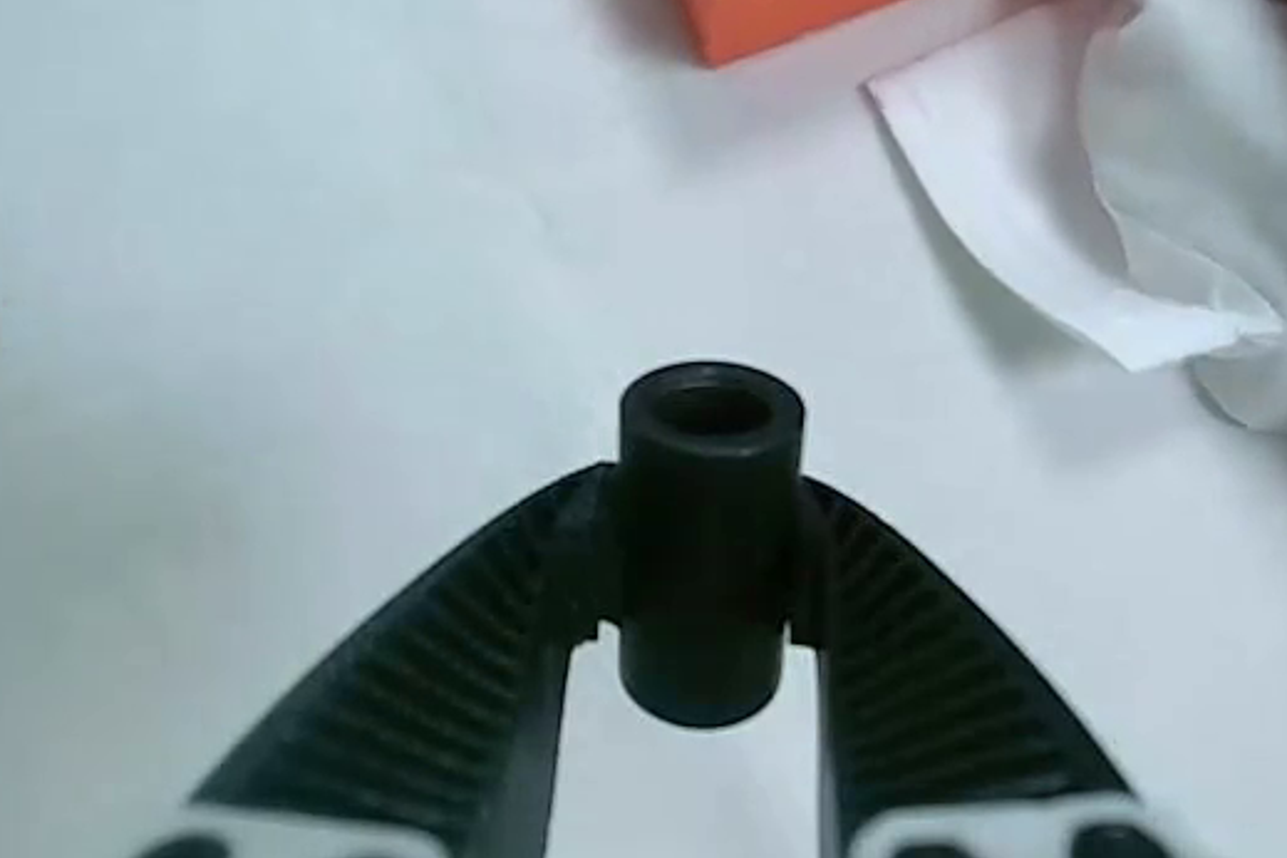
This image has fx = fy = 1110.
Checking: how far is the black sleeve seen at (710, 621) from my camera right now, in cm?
13.2 cm or so.
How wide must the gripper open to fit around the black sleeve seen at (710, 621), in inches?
My estimate is 0.8 in.
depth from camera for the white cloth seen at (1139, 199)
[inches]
It's roughly 11.2 in from the lens.
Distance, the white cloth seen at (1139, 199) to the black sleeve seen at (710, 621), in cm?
Just about 19.8 cm.
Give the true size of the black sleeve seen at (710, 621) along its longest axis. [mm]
Probably 46 mm.
